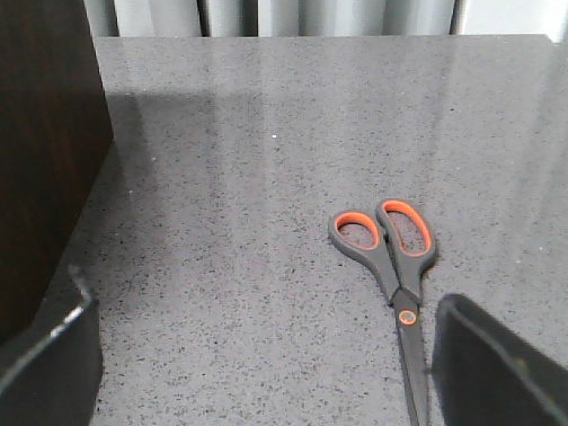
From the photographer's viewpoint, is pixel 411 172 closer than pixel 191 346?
No

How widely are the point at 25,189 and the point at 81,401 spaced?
29.2 cm

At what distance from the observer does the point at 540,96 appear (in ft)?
1.958

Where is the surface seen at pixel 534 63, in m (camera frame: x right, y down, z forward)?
(0.297, -0.177, 0.654)

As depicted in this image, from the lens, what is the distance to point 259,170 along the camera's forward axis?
49.8 centimetres

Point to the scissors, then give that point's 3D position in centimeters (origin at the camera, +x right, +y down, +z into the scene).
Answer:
[396,281], at (7.7, 4.7, 38.5)

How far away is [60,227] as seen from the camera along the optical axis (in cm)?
40.9

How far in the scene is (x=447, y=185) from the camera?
0.481m

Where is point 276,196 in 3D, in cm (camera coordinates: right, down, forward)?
(-0.6, -1.4, 47.0)

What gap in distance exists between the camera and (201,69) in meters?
0.653

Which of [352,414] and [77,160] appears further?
[77,160]

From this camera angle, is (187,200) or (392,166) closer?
(187,200)

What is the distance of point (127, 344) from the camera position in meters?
0.358

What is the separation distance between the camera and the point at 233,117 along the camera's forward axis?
0.571 m

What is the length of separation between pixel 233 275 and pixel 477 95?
1.182 ft

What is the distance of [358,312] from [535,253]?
0.147 m

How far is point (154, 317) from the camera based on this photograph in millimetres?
374
